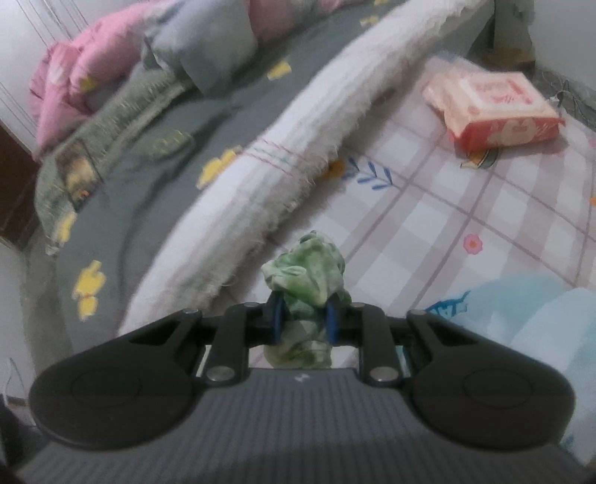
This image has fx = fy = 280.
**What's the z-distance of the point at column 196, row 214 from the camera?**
Close to 26.8 cm.

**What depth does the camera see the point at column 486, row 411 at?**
Roughly 3.8 cm.

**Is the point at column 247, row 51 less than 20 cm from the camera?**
No

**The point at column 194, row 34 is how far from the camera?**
Roughly 35.9 cm from the viewpoint.

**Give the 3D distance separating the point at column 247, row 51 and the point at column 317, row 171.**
Estimated: 33.5 cm.

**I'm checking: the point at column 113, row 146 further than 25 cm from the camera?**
Yes

